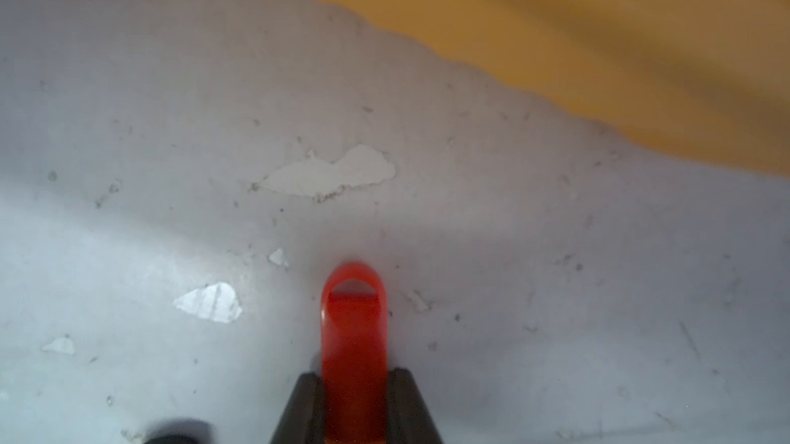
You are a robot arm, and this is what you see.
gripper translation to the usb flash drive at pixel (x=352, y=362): left: 1 mm, then up: 17 mm, then back: 4 mm
